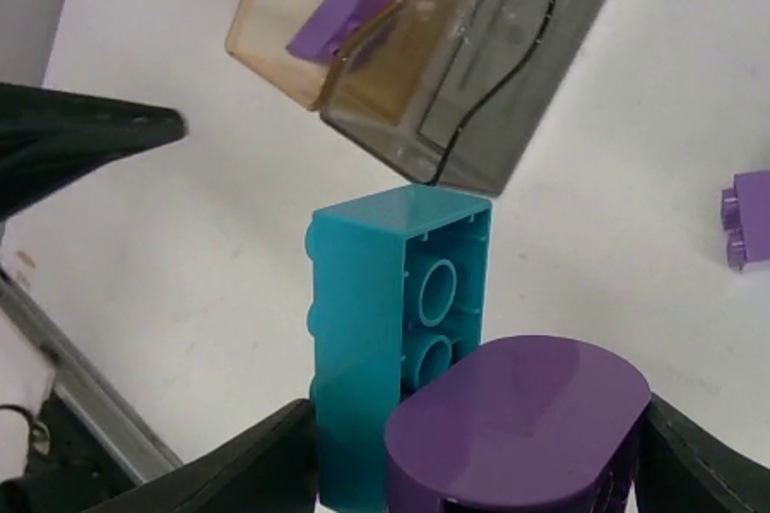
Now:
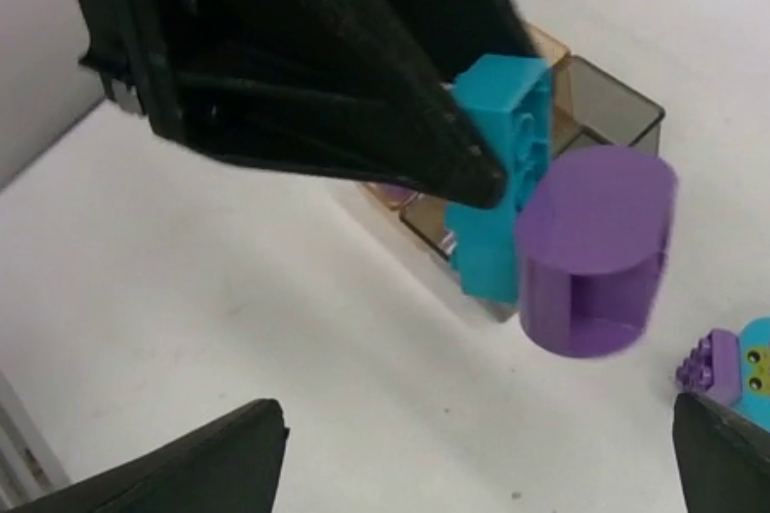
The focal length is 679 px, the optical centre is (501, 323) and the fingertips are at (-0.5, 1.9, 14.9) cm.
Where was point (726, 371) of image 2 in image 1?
[767, 231]
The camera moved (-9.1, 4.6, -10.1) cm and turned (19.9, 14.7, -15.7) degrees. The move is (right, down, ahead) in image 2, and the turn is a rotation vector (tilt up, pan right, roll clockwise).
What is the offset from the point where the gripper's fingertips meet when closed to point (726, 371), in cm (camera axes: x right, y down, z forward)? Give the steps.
In image 1: (767, 231)
Lens distortion: small
Corrected for the turn = (767, 231) rotated by (-19.9, -14.7, 15.7) degrees = (568, 516)
Disparity in x = 568 - 726 = -158 px
Pixels from centre = 568 - 501 = 67 px
Depth = (focal length * move right - pixels from centre * move ahead) / disparity = (679 * (-9.1) - 67 * (-10.1)) / (-158) = (-6178.9 - (-676.7)) / (-158) = -5502.2 / (-158) = 34.8 cm
Right of the camera = (x - centre x) * depth / focal length = (726 - 501) * 34.8 / 679 = 11.5 cm
Down from the camera = (y - centre y) * depth / focal length = (371 - 323) * 34.8 / 679 = 2.5 cm
From the fingertips = (right, down, depth) - fingertips = (11.5, 2.5, 34.8) - (-0.5, 1.9, 14.9) = (12.0, 0.6, 19.9) cm
If I closed now, would that point be between the fingertips? no
